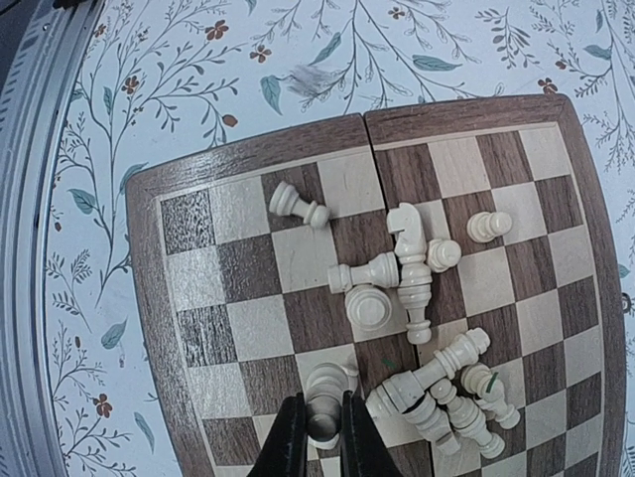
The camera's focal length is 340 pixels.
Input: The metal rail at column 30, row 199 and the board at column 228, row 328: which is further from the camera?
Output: The metal rail, it's more distant.
